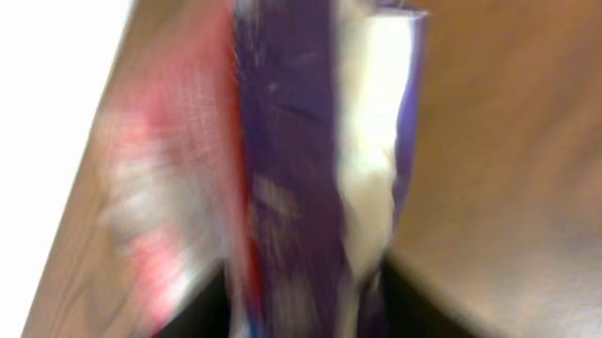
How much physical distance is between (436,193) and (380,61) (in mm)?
79

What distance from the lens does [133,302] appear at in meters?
0.257

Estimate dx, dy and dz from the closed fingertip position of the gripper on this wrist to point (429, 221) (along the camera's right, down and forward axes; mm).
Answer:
(74, -5, 76)

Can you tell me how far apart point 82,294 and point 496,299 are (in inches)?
13.09

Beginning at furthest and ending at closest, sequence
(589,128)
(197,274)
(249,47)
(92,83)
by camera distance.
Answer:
(92,83), (197,274), (249,47), (589,128)

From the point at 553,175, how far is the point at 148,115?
262mm

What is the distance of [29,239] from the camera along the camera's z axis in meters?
0.274

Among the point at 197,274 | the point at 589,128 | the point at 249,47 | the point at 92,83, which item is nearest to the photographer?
the point at 589,128

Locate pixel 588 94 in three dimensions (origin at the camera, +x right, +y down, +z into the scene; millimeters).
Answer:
(138, -35, 144)

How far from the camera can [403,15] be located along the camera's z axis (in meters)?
0.169

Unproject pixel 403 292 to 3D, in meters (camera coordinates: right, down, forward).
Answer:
(0.023, 0.028, 0.067)

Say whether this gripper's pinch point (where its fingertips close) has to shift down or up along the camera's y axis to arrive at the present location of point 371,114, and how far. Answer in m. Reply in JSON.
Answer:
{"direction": "up", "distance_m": 0.065}

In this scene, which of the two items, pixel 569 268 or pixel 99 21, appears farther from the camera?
pixel 99 21

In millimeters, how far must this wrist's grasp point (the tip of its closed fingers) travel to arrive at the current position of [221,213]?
129

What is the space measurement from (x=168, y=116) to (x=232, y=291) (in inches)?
7.31

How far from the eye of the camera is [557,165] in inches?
5.85

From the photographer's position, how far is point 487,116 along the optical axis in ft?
0.519

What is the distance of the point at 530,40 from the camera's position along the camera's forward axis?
0.150 m

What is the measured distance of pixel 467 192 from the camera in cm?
16.3

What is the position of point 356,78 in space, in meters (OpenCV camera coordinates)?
(0.033, -0.050, 0.171)

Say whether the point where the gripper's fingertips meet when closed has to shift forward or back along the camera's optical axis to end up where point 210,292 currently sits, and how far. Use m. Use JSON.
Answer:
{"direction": "back", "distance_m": 0.025}

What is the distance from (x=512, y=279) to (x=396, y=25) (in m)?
0.148

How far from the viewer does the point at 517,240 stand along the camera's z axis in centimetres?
15.6

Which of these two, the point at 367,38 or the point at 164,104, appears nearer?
the point at 367,38

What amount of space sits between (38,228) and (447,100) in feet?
1.149

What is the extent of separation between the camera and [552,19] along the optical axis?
14.7 cm

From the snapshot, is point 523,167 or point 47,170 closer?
point 523,167
